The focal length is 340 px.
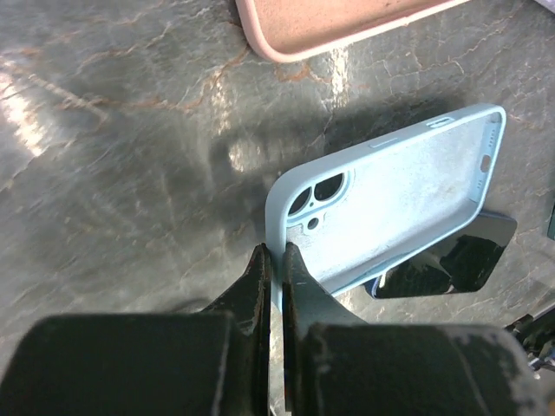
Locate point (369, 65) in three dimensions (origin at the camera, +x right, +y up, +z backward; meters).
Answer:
(0.041, 0.068, -0.160)

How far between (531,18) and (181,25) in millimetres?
200

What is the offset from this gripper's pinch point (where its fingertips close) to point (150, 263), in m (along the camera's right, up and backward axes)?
(-0.058, -0.005, -0.003)

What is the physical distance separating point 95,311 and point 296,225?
0.319ft

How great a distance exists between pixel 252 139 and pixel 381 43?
7.6cm

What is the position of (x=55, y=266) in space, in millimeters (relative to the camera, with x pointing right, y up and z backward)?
(-90, -23, -134)

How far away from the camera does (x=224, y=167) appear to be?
0.488 ft

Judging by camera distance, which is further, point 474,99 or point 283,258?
point 474,99

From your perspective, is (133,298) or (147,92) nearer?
(147,92)

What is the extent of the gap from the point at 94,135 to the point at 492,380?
0.434ft

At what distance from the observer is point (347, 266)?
7.11 inches

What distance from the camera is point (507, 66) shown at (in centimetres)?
20.3

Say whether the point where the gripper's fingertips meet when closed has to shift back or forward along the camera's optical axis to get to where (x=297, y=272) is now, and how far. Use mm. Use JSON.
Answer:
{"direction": "back", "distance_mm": 40}

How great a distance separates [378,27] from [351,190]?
0.226 ft

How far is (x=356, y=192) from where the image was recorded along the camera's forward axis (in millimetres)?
159

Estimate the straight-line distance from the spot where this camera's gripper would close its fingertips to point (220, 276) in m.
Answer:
0.041

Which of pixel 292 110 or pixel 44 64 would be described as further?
pixel 292 110

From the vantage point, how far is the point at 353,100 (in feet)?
0.538

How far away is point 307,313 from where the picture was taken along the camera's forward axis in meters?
0.078

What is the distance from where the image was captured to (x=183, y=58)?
0.406ft

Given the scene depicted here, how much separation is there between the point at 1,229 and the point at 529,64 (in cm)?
28.9

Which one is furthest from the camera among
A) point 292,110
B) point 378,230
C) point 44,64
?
point 378,230

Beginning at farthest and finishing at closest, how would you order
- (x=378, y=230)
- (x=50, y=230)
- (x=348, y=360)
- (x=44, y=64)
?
(x=378, y=230) > (x=50, y=230) > (x=44, y=64) > (x=348, y=360)

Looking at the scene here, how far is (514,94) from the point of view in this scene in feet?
0.713

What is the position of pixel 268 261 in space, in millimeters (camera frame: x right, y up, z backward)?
(-5, -19, -126)

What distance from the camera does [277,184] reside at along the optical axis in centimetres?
12.6

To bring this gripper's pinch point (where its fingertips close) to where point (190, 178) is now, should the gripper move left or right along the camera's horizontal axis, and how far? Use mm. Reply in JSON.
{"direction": "left", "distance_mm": 37}
